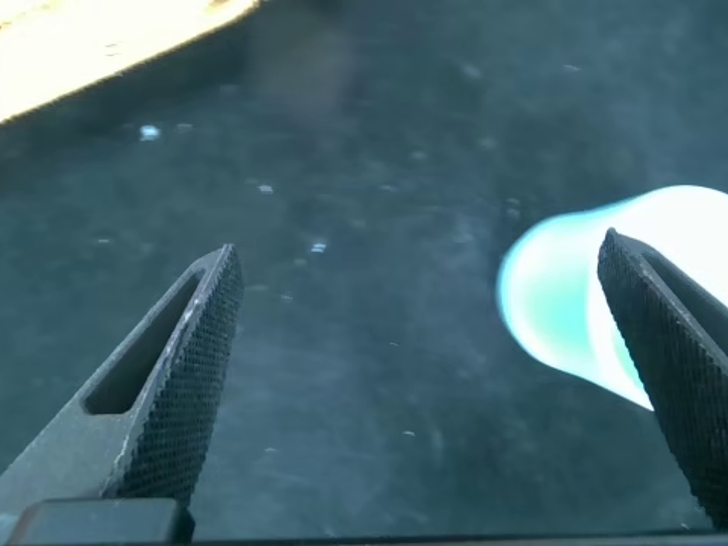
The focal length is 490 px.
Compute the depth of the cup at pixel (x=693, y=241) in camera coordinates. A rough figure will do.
Depth: 16 centimeters.

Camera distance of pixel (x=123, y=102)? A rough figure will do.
Around 21 centimeters.

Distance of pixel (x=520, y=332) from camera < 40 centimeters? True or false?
true

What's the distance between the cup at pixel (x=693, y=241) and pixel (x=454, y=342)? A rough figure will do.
Roughly 11 centimeters in a straight line.

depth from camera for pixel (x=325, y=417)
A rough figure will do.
23 centimeters or so.

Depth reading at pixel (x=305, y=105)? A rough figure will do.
Close to 23 centimeters.

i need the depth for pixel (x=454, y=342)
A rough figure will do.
The camera is 24 centimeters from pixel (x=454, y=342).

